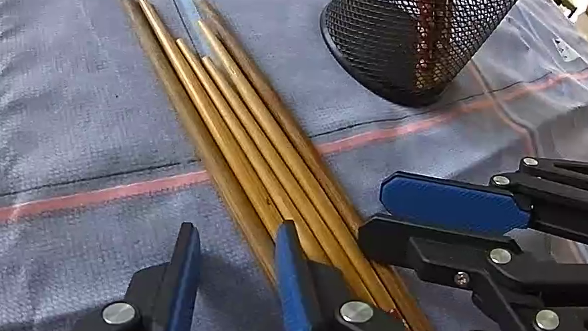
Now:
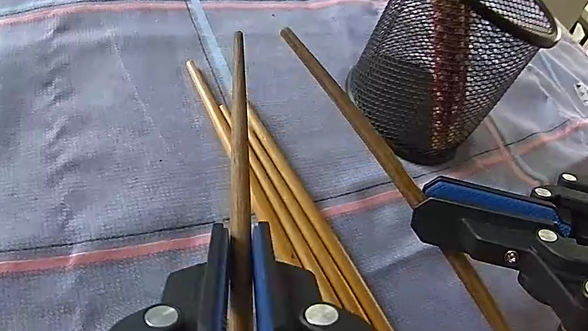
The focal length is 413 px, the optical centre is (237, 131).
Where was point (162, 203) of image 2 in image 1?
[118, 143]
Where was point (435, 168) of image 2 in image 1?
[418, 110]
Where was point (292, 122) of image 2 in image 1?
[263, 57]
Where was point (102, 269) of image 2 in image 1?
[50, 221]
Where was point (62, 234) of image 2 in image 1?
[5, 182]
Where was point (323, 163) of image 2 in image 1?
[298, 101]
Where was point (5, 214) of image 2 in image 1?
out of view
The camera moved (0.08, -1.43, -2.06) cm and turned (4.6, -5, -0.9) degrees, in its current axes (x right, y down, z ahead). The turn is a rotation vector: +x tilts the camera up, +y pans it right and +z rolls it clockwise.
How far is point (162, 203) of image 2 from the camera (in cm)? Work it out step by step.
Match in image 1: (118, 143)
Lens distortion: small
Without the rotation = (118, 143) rotated by (-4.6, 5, 0.9) degrees = (155, 174)
Parallax in y = 174 − 203 = -29 px
Pixels from centre = 174 − 131 = 43 px
Depth = (focal length × move down − pixels from centre × move ahead) ÷ parallax = (413 × (-1.43) − 43 × (-2.06)) ÷ (-29) = (-590.59 − (-88.58)) ÷ (-29) = -502.01 ÷ (-29) = 17.3 cm
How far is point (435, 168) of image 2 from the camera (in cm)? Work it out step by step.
Match in image 1: (418, 110)
Lens distortion: too large to triangulate
Depth by eye ≈ 21.1 cm
